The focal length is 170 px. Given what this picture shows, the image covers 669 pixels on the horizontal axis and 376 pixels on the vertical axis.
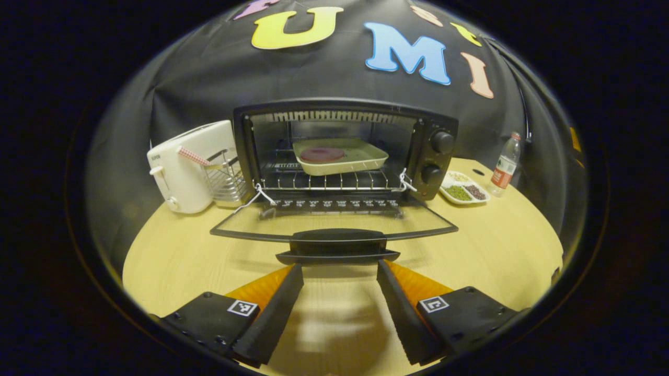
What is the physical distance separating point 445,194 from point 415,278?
31.4 cm

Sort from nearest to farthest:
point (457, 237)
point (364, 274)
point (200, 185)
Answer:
1. point (364, 274)
2. point (457, 237)
3. point (200, 185)

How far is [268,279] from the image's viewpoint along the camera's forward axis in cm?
10.7

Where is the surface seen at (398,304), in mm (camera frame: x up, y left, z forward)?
(-77, -38, 73)

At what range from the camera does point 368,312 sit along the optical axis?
137 mm

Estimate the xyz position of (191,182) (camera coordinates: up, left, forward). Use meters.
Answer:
(0.020, 0.288, 0.244)

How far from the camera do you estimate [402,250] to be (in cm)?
21.7

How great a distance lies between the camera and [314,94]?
1.491ft

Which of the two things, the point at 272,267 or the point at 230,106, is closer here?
the point at 272,267

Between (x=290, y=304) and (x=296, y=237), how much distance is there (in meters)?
0.07

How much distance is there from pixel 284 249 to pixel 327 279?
0.270ft

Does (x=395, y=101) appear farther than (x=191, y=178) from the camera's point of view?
Yes

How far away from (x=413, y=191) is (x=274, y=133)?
12.73 inches

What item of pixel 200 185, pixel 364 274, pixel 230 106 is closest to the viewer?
pixel 364 274

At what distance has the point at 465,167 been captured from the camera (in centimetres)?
51.8

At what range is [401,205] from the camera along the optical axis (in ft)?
1.00

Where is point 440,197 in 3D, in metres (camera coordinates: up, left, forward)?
(-0.015, -0.250, 0.341)

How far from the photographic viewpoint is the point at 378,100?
0.48m

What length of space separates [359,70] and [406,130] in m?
0.38

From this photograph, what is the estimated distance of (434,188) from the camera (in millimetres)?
282

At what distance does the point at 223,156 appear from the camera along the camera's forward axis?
0.32m

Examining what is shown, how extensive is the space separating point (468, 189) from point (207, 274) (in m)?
0.60

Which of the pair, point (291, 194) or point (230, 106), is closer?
point (291, 194)
